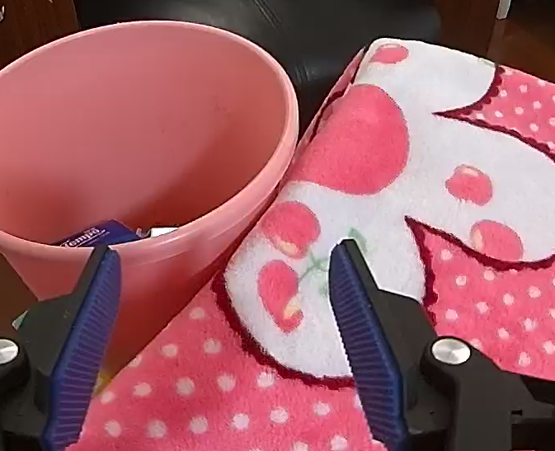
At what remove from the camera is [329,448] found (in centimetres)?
20.1

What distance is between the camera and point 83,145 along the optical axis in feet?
1.309

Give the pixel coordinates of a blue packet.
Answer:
(94,234)

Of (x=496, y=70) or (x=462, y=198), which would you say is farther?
(x=496, y=70)

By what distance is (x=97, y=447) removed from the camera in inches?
7.40

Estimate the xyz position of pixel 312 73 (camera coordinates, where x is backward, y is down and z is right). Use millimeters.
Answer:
(-682, -208, 50)

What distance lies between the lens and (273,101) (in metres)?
0.322

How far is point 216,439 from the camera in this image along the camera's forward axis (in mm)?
200

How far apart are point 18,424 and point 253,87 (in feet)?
1.011

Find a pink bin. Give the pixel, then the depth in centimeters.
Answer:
(132, 157), 43.4 centimeters

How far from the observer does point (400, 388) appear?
0.079 metres

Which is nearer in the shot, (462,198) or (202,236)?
(202,236)

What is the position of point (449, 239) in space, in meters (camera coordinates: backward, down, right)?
(-0.270, 0.010, 0.095)

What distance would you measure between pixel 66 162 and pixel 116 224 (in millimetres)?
67

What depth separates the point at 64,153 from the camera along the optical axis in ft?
1.272

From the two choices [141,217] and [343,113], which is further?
[141,217]

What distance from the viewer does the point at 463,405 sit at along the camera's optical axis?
72 millimetres

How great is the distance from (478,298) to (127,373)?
174mm

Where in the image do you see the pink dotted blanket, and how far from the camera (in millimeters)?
(552, 281), 254 millimeters

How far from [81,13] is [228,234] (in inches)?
25.48
